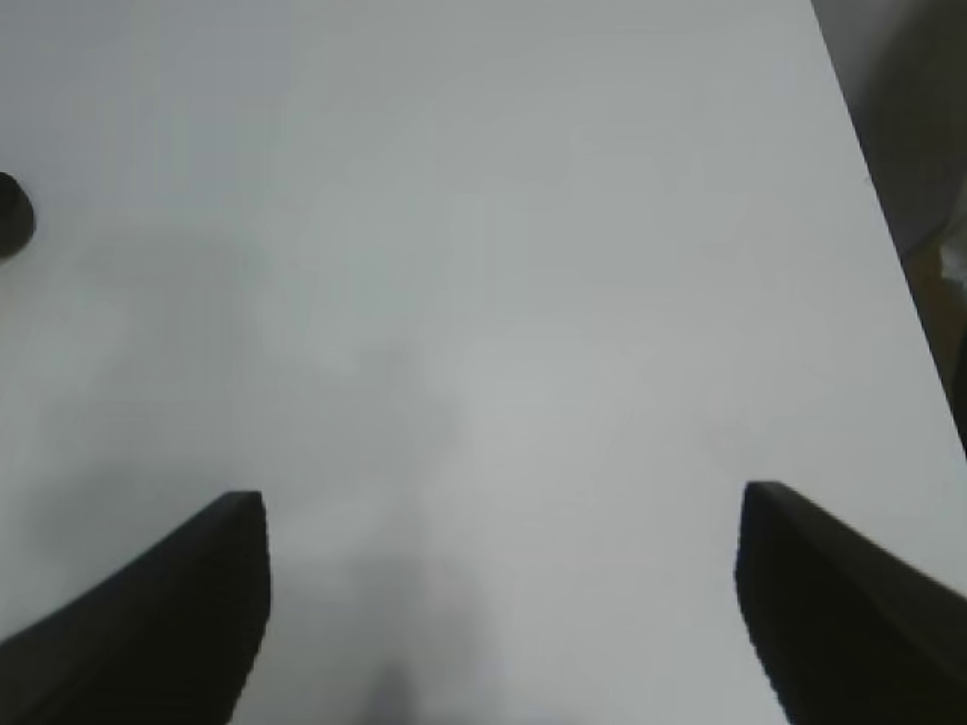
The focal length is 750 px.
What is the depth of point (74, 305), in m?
0.404
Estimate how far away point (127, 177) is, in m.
0.444
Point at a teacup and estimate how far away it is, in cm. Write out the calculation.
Location: (9, 215)
Edge pixels: (18, 183), (18, 252)
Apparent size = 252 - 183 = 69 px
Actual size ≈ 3.7 cm
Depth = focal length * actual size / apparent size = 750 * 3.7 / 69 = 40.2 cm
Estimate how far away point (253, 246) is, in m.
0.424
